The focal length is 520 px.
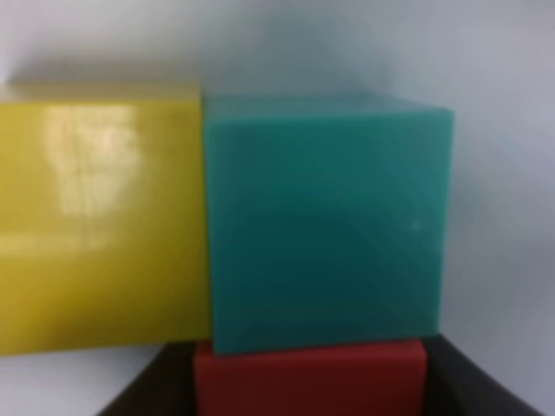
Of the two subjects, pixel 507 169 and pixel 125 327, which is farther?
pixel 507 169

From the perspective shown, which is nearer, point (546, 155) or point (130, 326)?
point (130, 326)

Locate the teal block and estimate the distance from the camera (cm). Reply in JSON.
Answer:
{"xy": [325, 222], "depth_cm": 9.0}

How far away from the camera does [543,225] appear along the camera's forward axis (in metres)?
0.141

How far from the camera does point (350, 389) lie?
3.84 inches

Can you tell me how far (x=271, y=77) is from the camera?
0.397ft

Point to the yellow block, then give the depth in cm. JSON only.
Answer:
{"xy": [99, 222], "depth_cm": 8.7}

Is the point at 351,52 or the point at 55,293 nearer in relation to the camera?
the point at 55,293

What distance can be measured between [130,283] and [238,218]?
2.2 cm

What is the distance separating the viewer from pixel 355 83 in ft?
0.405

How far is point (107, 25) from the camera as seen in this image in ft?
0.378

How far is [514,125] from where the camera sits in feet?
0.432

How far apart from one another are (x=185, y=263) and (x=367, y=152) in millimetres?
36

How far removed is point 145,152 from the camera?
8.5 centimetres

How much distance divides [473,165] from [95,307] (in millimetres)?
96

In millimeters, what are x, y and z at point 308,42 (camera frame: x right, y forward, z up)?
(7, 120, 39)

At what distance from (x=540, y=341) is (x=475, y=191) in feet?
0.168

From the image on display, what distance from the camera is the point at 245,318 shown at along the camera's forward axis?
0.305 feet

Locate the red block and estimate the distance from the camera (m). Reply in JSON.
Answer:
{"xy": [309, 378], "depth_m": 0.096}

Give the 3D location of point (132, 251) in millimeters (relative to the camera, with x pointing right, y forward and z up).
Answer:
(-24, 89, -7)
